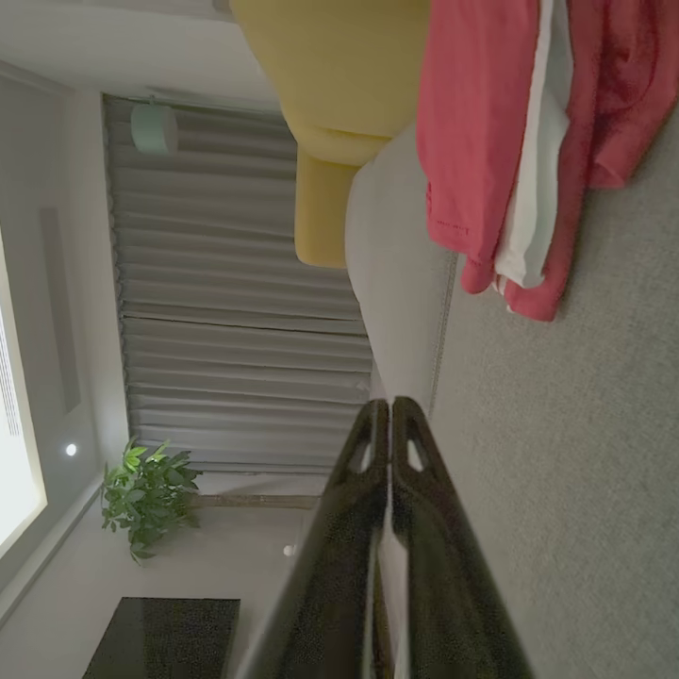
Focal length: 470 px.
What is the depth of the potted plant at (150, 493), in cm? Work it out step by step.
Physical size ~ 74.4 cm
Opposite edges: (147, 558), (152, 452)
Size in the image = sqrt((152 - 147)**2 + (558 - 452)**2) = 106 px
Depth = focal length * physical size / size in the image = 470 * 74.4 / 106 = 329.9 cm
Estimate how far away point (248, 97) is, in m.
2.842
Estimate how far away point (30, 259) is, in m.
3.003
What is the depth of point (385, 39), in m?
0.560
